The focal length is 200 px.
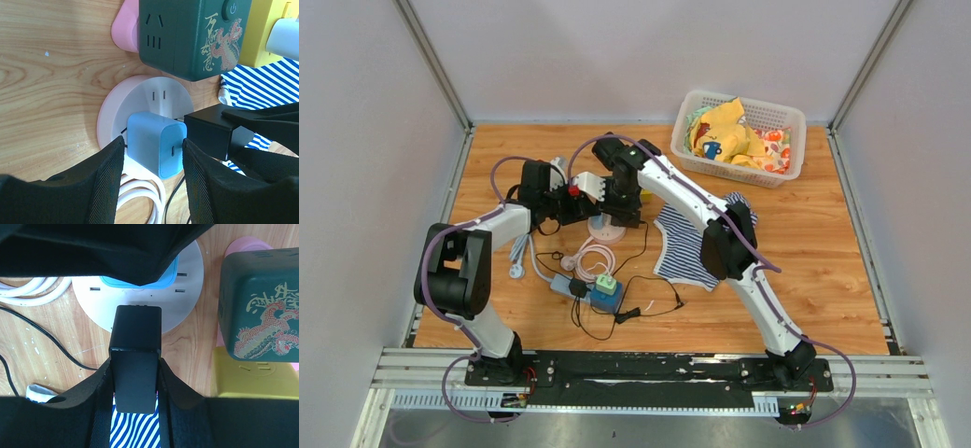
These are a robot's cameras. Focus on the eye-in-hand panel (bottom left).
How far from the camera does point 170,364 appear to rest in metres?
0.232

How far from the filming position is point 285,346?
114 millimetres

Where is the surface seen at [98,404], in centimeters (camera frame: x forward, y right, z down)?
(7.7, -2.0, 2.7)

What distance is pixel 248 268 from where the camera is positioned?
102 millimetres

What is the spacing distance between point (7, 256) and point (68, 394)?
52 mm

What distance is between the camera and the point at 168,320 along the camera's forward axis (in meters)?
0.170

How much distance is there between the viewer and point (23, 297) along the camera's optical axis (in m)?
0.180

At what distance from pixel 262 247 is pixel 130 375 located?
0.127m

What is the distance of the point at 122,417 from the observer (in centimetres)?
25.9

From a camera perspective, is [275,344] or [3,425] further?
[275,344]

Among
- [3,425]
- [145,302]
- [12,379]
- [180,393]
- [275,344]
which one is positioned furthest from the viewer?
[12,379]

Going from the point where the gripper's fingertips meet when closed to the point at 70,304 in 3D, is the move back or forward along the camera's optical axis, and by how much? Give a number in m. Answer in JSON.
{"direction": "forward", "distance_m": 0.039}

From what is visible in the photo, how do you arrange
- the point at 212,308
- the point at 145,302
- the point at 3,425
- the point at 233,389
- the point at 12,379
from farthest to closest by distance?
the point at 12,379
the point at 212,308
the point at 145,302
the point at 233,389
the point at 3,425

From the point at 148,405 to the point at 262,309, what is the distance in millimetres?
94

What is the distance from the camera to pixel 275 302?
10.2cm

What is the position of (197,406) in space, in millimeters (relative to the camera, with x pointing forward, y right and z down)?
(36, 8, 13)

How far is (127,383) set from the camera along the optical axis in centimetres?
12.6

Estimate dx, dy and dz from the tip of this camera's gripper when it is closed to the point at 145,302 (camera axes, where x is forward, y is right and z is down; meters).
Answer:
(0.012, 0.005, -0.045)

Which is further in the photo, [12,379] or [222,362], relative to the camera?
[12,379]

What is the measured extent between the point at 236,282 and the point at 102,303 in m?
0.099

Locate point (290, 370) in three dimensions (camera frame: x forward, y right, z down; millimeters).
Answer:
(151, 105, 26)

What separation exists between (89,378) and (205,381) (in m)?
0.180

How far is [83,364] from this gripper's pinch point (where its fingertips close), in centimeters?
10.1

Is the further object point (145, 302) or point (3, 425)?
point (145, 302)

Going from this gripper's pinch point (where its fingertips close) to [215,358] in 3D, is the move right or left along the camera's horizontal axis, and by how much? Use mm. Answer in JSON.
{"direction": "right", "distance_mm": 67}

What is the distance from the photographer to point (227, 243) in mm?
168

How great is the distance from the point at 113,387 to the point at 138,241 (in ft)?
0.239
